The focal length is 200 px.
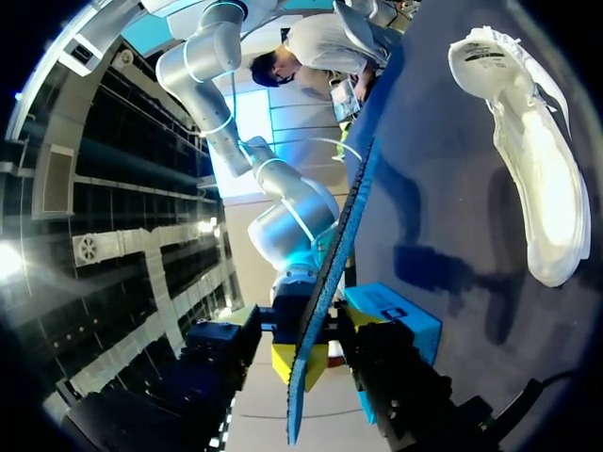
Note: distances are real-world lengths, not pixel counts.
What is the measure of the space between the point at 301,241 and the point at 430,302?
1.056 feet

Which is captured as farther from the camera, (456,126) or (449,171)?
(449,171)

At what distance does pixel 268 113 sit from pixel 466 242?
5.984 feet

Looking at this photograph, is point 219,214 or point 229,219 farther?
point 219,214

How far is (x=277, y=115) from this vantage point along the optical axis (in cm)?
170.5

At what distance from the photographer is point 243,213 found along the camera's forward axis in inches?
90.68

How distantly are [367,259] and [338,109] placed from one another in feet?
3.784

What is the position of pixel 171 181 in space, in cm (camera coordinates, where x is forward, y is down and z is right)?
(414.2, -123.6, -319.8)

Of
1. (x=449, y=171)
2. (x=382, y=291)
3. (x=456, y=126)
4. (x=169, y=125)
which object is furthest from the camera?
(x=169, y=125)

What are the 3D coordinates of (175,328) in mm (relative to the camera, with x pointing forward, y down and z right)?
(3823, 2428, -3087)

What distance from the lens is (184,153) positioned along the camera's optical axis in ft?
14.764

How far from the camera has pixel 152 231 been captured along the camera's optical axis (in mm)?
3546

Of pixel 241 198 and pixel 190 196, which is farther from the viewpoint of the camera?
pixel 190 196

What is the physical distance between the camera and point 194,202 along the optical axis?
4.984 meters

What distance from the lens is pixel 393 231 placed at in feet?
1.772

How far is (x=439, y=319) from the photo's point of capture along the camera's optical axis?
0.314m

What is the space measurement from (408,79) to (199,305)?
6036mm

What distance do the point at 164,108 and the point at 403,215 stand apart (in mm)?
5724

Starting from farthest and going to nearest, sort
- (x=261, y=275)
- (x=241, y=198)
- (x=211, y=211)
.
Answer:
(x=211, y=211)
(x=261, y=275)
(x=241, y=198)

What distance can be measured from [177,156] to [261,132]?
156.50 inches

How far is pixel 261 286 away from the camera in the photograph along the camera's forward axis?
2.538 meters

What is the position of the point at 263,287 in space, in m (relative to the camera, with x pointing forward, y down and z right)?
(2.542, 0.757, -0.483)

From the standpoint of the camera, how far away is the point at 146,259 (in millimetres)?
3343
